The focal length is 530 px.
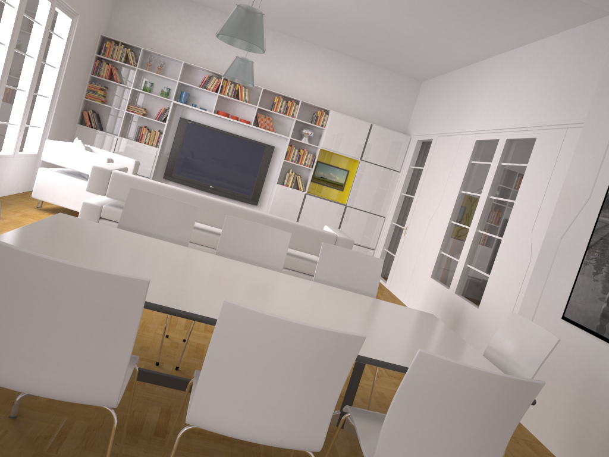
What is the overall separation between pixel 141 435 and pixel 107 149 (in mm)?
6908

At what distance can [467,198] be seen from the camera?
652 cm

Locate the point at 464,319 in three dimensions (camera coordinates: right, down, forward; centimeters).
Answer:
(173, 110, 568)

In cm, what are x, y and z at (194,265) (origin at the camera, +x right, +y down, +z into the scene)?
(-59, 25, 281)

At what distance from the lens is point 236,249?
11.9ft

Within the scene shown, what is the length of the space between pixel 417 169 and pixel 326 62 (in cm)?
245

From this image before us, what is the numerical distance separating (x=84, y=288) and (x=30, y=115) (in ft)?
19.7

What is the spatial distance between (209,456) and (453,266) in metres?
4.57

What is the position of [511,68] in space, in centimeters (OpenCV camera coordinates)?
(246, -177, 626)

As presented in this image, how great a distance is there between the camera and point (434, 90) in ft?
28.5

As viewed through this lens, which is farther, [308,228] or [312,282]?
[308,228]

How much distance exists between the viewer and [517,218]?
5.25 metres

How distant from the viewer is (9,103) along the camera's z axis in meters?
5.97

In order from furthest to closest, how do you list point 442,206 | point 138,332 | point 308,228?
1. point 442,206
2. point 308,228
3. point 138,332

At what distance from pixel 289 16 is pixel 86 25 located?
9.64 feet

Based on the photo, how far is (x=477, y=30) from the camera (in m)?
6.11

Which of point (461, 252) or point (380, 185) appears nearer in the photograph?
point (461, 252)

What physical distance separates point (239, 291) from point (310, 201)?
655 cm

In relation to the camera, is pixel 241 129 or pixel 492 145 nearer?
pixel 492 145

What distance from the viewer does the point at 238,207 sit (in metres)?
5.12

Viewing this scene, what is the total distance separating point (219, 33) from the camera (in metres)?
4.42

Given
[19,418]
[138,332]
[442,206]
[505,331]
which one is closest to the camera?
[19,418]

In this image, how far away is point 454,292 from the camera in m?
6.08
